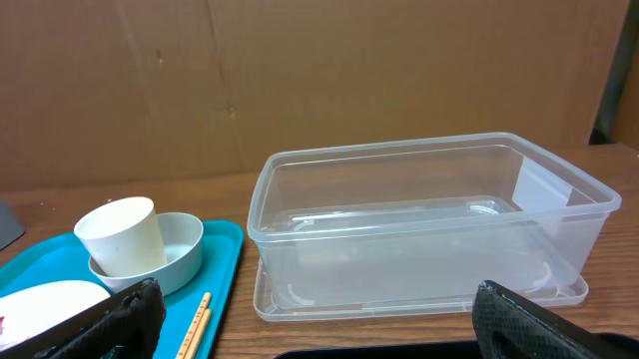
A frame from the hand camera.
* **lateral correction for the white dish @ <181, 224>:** left
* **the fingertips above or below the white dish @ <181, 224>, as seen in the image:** below
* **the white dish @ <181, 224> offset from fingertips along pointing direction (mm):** 282
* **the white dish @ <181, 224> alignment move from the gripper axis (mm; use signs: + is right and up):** [-177, -157]
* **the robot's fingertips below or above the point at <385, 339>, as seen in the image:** above
